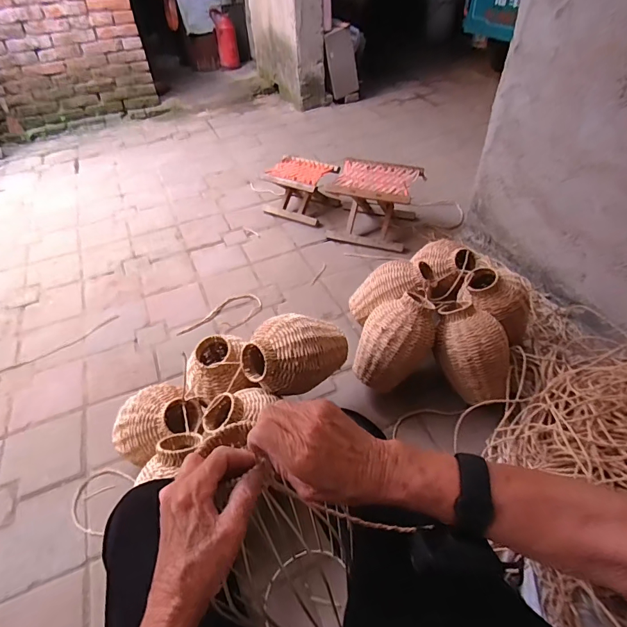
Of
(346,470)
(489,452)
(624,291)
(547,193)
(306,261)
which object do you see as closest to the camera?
(346,470)

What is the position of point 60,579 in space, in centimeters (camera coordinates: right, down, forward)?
(-52.0, 54.6, 80.2)

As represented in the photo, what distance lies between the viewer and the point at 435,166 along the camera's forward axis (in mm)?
2255

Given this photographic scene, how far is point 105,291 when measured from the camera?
4.833 feet

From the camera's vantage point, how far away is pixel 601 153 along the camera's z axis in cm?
106.6

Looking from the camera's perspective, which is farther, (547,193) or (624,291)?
(547,193)

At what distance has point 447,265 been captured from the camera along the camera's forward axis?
45.48 inches

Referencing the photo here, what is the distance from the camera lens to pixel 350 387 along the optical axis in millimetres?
1112

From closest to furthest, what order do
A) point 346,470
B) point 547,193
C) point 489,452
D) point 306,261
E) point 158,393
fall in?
1. point 346,470
2. point 158,393
3. point 489,452
4. point 547,193
5. point 306,261

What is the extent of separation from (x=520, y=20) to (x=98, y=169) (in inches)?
86.69

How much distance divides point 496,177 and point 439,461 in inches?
52.66

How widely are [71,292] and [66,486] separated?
79.0cm

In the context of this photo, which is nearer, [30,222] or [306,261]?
[306,261]

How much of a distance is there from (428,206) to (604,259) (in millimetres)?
820

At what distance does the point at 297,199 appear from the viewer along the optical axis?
1.818 metres

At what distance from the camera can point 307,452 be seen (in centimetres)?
30.7

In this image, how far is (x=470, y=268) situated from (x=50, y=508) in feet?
4.139

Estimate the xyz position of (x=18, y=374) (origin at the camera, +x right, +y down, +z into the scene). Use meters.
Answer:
(-0.918, 0.188, 1.213)

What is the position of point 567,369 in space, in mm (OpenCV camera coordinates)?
(665, 147, 1024)

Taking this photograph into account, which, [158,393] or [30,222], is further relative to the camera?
[30,222]

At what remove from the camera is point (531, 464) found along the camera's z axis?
0.865m

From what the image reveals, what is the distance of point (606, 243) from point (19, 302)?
1970 millimetres

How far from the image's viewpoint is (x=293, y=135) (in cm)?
257.8
